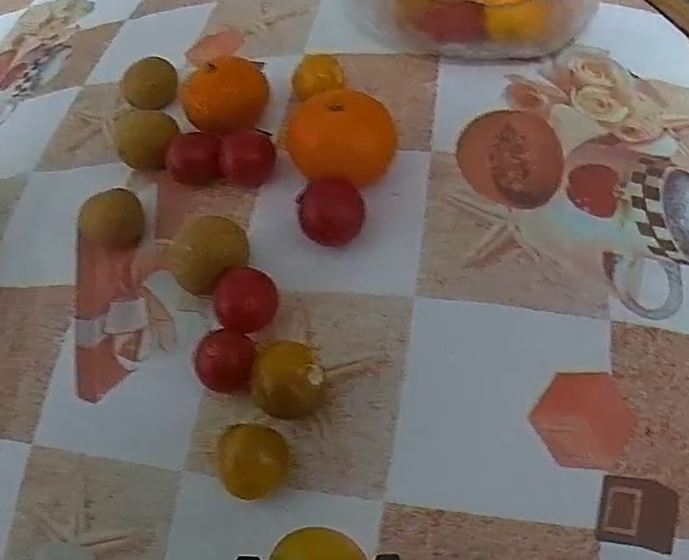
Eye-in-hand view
<question>Estimate how far from the lens the tabletop at (516, 370) is. Report lengths in mm. No need to be exact.</question>
<answer>The z-distance from the camera to the tabletop at (516, 370) is 170 millimeters.</answer>
